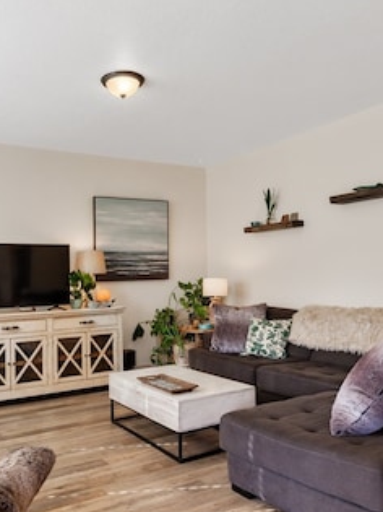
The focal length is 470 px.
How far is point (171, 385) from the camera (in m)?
3.111
